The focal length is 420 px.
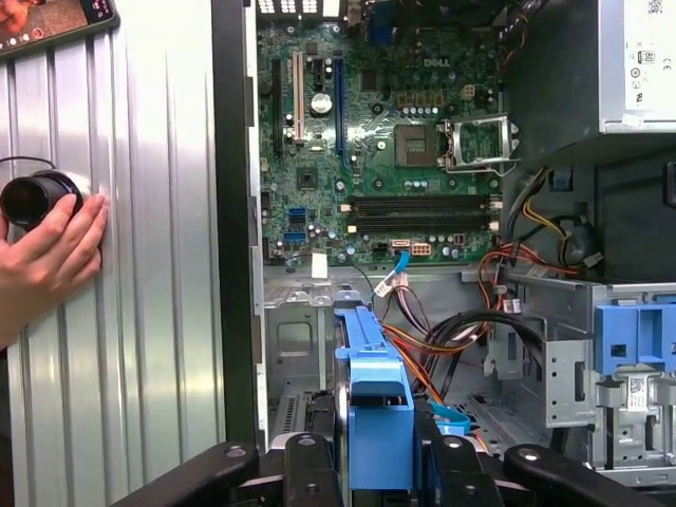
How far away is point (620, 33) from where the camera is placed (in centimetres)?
28.3

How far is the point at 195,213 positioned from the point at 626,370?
1.296ft

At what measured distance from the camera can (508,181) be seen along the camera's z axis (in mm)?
439

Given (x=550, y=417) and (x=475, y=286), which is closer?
(x=550, y=417)

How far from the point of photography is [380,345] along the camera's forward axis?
6.73 inches

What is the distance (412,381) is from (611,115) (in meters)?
0.280

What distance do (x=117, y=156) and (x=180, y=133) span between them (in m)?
0.068

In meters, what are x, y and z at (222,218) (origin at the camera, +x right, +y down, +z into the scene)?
(-0.072, -0.025, 0.261)

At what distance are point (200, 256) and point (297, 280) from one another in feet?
0.341

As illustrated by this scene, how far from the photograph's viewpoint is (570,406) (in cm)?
28.8

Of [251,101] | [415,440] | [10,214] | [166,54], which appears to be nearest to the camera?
[415,440]

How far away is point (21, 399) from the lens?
0.419 meters

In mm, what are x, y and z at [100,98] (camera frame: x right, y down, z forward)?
(-243, -164, 424)

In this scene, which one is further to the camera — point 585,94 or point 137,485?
point 137,485

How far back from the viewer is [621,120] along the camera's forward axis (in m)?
0.285

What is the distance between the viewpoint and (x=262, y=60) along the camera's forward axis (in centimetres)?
41.1

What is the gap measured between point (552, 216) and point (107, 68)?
0.489 metres

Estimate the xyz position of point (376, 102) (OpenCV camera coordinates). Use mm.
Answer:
(39, -156, 417)

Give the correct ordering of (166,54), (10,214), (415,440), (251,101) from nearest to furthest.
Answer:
(415,440)
(251,101)
(10,214)
(166,54)

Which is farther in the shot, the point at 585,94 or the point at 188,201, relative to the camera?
the point at 188,201

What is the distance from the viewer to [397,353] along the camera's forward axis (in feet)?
0.522

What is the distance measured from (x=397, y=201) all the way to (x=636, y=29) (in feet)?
0.725

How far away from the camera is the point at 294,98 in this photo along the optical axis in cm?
40.7
